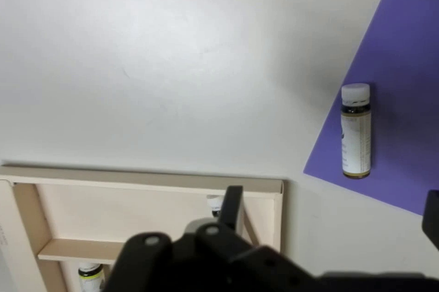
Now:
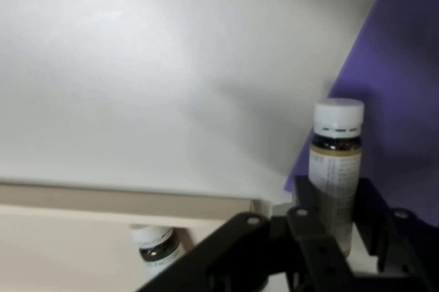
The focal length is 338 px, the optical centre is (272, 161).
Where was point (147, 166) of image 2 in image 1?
[216, 159]
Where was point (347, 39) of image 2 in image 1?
[340, 76]
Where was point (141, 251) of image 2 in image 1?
[213, 212]
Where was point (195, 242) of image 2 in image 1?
[247, 207]
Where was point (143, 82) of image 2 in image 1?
[214, 108]
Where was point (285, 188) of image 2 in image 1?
[304, 170]
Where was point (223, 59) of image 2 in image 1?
[263, 92]
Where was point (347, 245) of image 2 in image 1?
moved
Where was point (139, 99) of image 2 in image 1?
[212, 118]
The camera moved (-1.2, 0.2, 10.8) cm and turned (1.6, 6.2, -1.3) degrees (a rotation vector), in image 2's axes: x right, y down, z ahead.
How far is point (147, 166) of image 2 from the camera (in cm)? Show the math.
Match in image 1: (216, 159)
Lens distortion: small
Without the rotation = (216, 159) rotated by (-1.6, -6.2, 1.3) degrees = (178, 167)
Disparity in x = 178 − 147 = 31 px
Pixels from centre = 178 − 272 = -94 px
Depth = (focal length × move right − pixels from centre × move ahead) / disparity = (338 × (-1.2) − (-94) × 10.8) / 31 = (-405.6 − (-1015.2)) / 31 = 609.6 / 31 = 19.7 cm
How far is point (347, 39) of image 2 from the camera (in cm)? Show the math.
Match in image 1: (340, 76)
Lens distortion: small
Without the rotation = (340, 76) rotated by (-1.6, -6.2, 1.3) degrees = (304, 88)
Disparity in y = 88 − 39 = 49 px
Pixels from centre = 88 − 161 = -73 px
Depth = (focal length × move down − pixels from centre × move ahead) / disparity = (338 × 0.2 − (-73) × 10.8) / 49 = (67.6 − (-788.4)) / 49 = 856 / 49 = 17.5 cm
